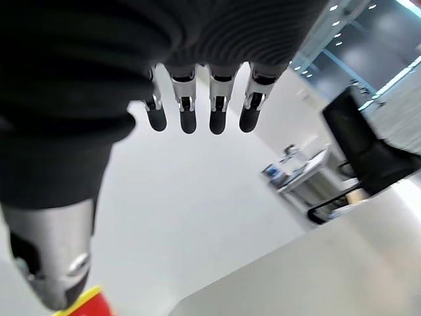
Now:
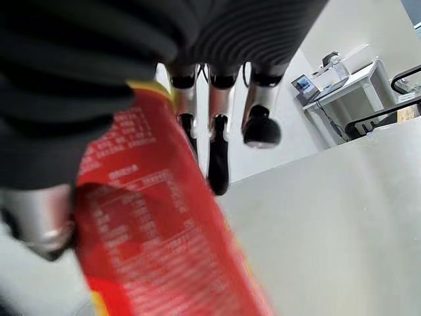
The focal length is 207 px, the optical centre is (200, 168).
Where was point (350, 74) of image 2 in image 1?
[309, 160]
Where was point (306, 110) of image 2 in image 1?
[280, 193]
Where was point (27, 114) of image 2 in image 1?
on the gripper
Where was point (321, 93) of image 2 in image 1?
[290, 177]
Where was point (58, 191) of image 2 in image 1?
on the gripper
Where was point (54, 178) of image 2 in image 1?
on the gripper
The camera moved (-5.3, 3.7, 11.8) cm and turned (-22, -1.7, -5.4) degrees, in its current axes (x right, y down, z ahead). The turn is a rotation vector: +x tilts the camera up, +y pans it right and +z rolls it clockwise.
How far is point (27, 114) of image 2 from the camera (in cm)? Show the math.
In image 1: it moves with the camera, so can't triangulate
Estimated depth ≈ 4.6 cm
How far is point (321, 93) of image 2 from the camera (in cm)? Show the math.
In image 1: (290, 177)
Lens distortion: small
Without the rotation = (290, 177) rotated by (22, 1.7, 5.4) degrees = (305, 104)
Shift in x = 305 - 321 = -16 px
Pixels from centre = 305 - 200 = 105 px
Depth = (focal length * move right - pixels from centre * move ahead) / shift = (207 * (-5.3) - 105 * 11.8) / (-16) = (-1097.1 - 1239) / (-16) = -2336.1 / (-16) = 146.0 cm
